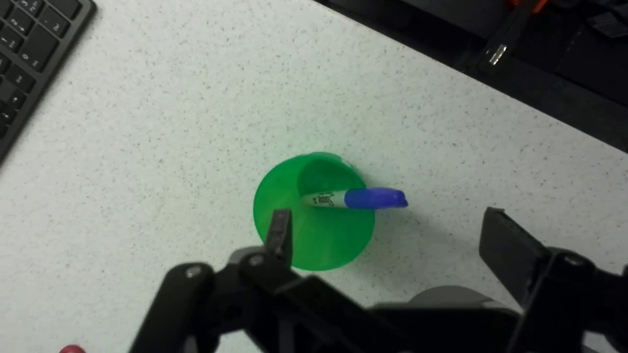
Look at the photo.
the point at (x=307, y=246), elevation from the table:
6 cm.
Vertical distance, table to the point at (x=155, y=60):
0 cm.
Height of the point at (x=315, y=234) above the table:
6 cm.
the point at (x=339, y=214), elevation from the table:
5 cm.
